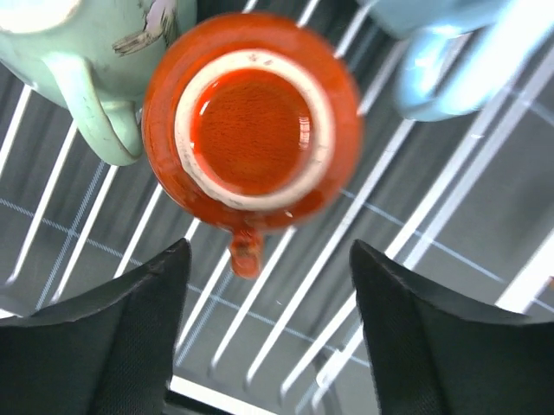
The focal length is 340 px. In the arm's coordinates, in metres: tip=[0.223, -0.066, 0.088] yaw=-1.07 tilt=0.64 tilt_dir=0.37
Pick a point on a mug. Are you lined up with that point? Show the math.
Mug: at (89, 55)
Where the gripper would land if it went straight down: (260, 209)
Offset right in the image ≈ -0.059 m
Offset up in the image ≈ 0.076 m
Image right, in the arm's axes = (cos(yaw), sin(yaw)) = (cos(-1.07), sin(-1.07)) = (0.480, -0.877)
Image up, in the arm's axes = (-sin(yaw), cos(yaw)) = (0.877, 0.480)
Move = offset right × image right + offset up × image up = -0.059 × (0.480, -0.877) + 0.076 × (0.877, 0.480) = (0.038, 0.088) m
Goal = tip + move = (0.223, -0.066) + (0.038, 0.088) = (0.261, 0.022) m
Length of the move = √(0.038² + 0.088²) = 0.096 m
Lined up (within 0.02 m)? 0.096 ≥ 0.02, so no
